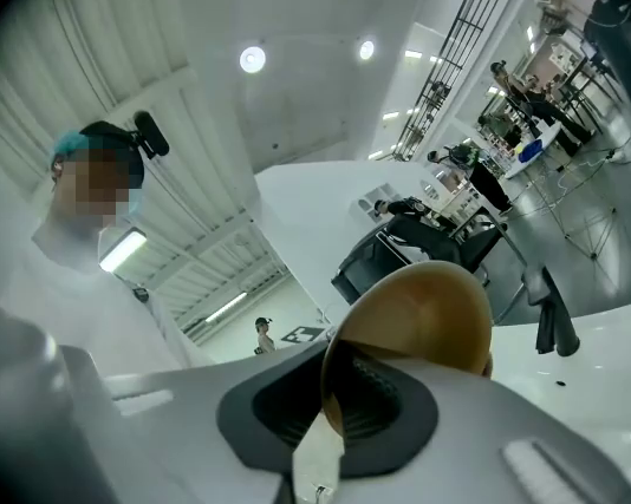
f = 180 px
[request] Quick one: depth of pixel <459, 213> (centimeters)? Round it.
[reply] ~290 cm.
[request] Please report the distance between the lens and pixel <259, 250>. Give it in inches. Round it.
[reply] ~149 in.
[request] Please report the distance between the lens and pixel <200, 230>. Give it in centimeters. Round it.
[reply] ~228 cm.
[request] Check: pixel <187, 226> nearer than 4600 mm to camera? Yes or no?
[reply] Yes.
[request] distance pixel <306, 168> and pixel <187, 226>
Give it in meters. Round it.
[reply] ~2.46 m.
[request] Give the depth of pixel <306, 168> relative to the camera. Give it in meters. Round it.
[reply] ~3.48 m.
